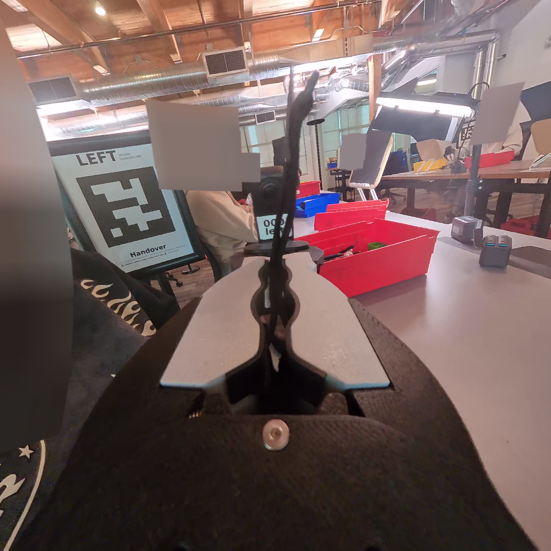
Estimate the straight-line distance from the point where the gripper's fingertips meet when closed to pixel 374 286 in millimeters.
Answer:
421

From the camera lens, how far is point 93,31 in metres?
3.414

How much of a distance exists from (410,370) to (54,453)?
284 millimetres

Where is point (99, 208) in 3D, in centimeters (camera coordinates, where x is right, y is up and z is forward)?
(-38.6, 14.8, 50.8)

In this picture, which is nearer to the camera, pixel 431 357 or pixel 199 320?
pixel 199 320

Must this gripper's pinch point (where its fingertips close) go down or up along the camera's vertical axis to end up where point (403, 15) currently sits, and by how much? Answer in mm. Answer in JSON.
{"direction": "up", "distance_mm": 4220}

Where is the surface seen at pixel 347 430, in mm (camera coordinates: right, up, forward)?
(16, -34, 51)

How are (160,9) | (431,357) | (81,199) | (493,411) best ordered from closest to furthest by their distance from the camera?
1. (493,411)
2. (431,357)
3. (81,199)
4. (160,9)

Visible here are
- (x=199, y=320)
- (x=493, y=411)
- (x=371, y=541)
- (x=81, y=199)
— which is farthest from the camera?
(x=81, y=199)

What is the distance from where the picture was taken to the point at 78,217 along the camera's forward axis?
49.7 cm

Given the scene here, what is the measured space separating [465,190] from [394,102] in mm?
1935

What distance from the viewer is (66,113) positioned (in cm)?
454.7

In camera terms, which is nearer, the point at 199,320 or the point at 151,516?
the point at 151,516

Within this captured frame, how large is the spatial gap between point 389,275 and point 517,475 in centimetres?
34.9

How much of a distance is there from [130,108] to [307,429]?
261.53 inches

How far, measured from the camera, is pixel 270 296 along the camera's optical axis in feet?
0.478

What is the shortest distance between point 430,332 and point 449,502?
40.3 centimetres

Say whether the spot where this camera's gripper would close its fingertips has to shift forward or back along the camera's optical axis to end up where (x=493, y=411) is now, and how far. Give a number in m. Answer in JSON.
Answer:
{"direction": "forward", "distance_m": 0.108}

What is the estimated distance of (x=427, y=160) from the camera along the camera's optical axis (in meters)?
2.592

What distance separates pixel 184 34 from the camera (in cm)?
384.0

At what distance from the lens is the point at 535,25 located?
3.530 metres

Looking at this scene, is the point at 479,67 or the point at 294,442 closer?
the point at 294,442

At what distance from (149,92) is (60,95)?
129.1 centimetres

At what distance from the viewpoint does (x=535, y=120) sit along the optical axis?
1502 millimetres

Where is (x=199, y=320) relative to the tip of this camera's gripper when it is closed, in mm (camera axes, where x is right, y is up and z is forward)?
(-27, -25, -61)

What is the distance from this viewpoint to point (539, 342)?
1.055 ft

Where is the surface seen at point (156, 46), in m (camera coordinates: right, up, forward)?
(-1.948, 3.748, 3.777)
